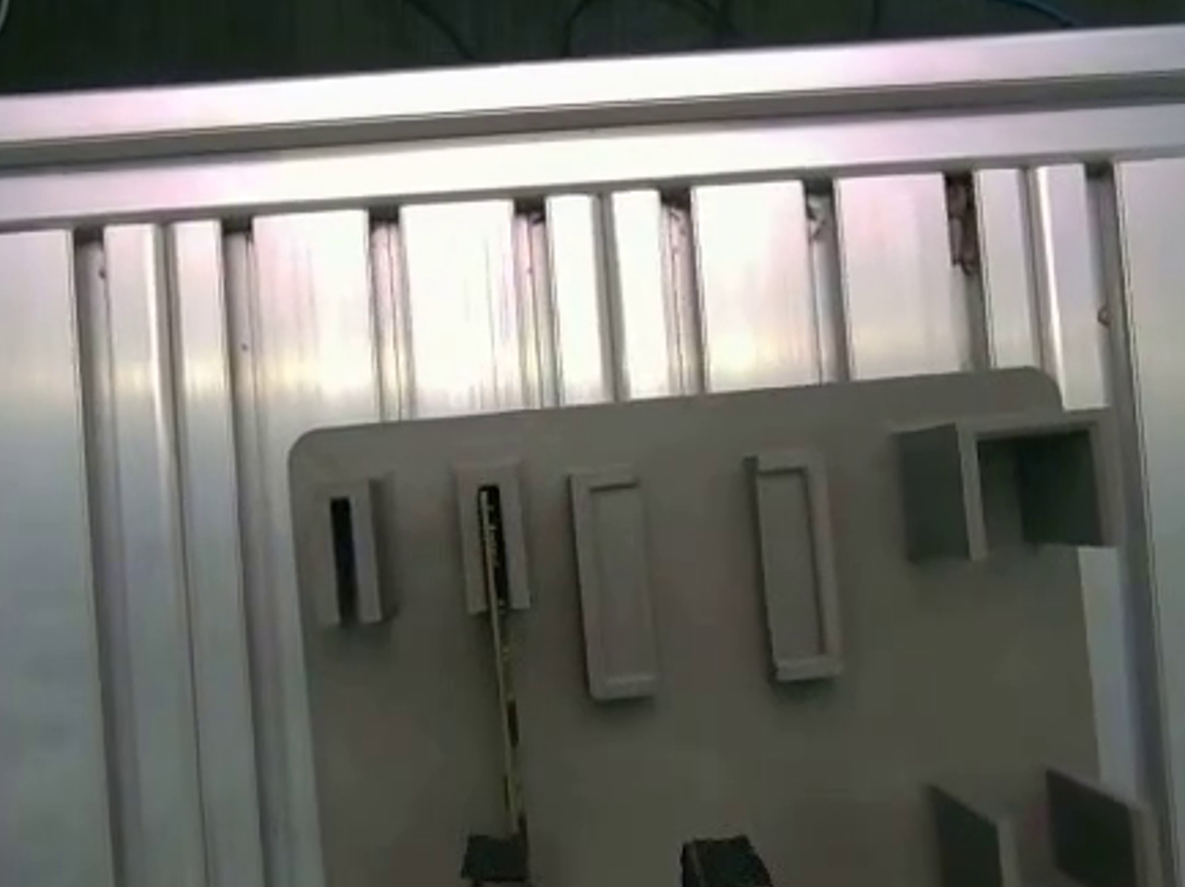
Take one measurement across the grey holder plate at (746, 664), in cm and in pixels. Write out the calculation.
True span ≈ 20.5 cm
Opposite edges: (321, 783), (1090, 713)
Span in the image = √((1090 - 321)² + (783 - 713)²) = 772 px
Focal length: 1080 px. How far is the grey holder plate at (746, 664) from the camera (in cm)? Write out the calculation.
Depth = focal length × true span / span in the image = 1080 × 20.5 / 772 = 28.7 cm
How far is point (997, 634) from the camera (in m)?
0.287
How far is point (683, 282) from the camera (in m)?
0.300
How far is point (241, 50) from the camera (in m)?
1.131
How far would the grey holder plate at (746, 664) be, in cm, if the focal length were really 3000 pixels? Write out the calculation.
Depth = focal length × true span / span in the image = 3000 × 20.5 / 772 = 79.7 cm
